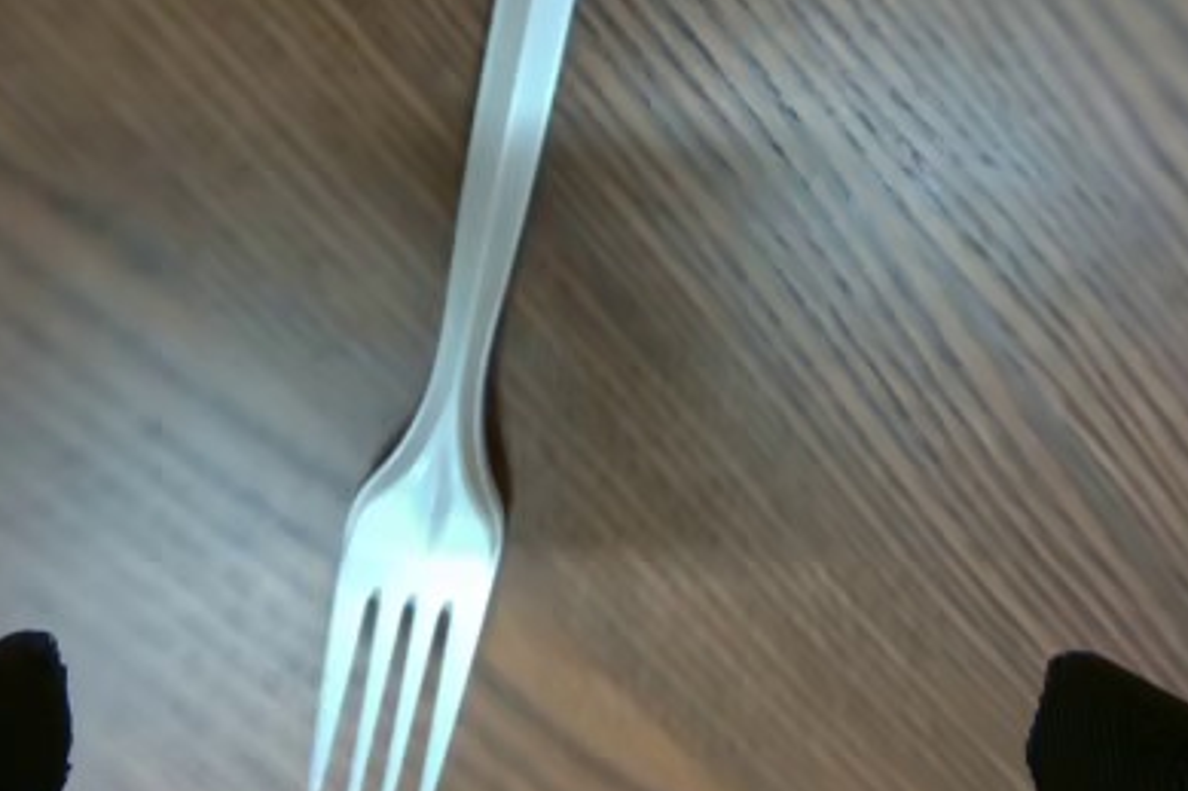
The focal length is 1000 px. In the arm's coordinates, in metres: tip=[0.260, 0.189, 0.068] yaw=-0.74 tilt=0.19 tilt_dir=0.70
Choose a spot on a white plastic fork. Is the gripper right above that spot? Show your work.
White plastic fork: pixel (426, 514)
Spot straight below the gripper: (540, 417)
Offset right in the image ≈ -0.019 m
Offset up in the image ≈ -0.018 m
Image right, in the arm's axes = (cos(yaw), sin(yaw)) = (cos(-0.74), sin(-0.74)) = (0.738, -0.674)
Image up, in the arm's axes = (-sin(yaw), cos(yaw)) = (0.674, 0.738)
Move = offset right * image right + offset up * image up = -0.019 * (0.738, -0.674) + (-0.018) * (0.674, 0.738) = (-0.026, 0.000) m
Target = tip + move = (0.260, 0.189) + (-0.026, 0.000) = (0.234, 0.189) m
Length of the move = sqrt((-0.026)^2 + 0.000^2) = 0.026 m
Lined up (within 0.02 m)? 0.026 >= 0.02, so no
